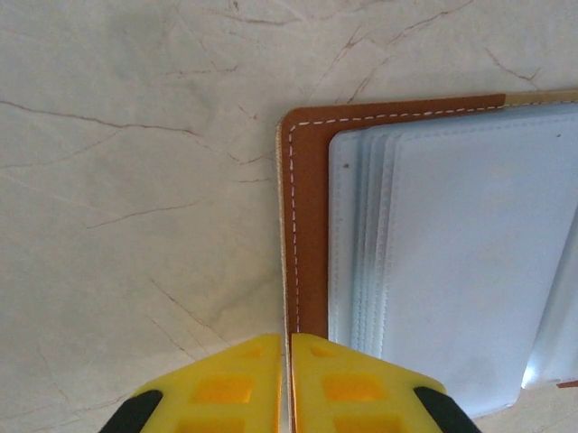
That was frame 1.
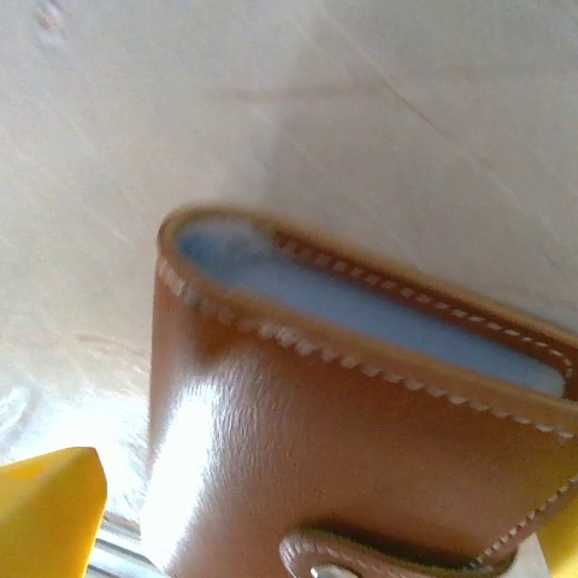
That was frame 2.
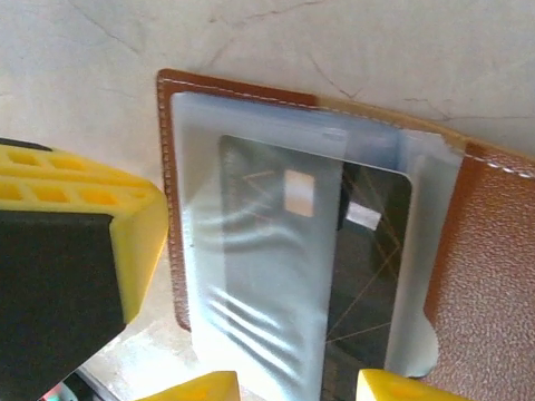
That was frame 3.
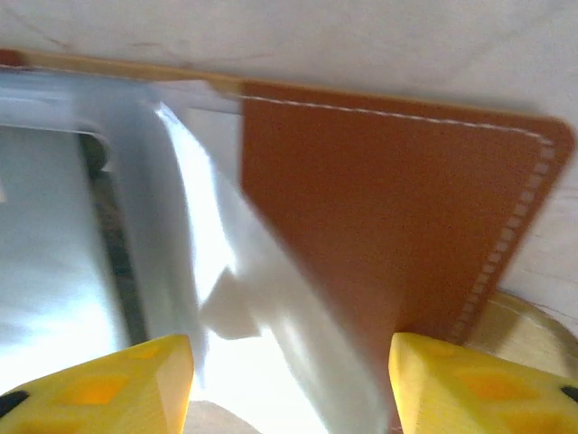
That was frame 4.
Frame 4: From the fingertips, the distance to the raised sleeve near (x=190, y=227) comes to four centimetres.
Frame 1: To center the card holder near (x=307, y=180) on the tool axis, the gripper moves zero centimetres to the right and four centimetres up.
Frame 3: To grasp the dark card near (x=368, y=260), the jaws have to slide right.
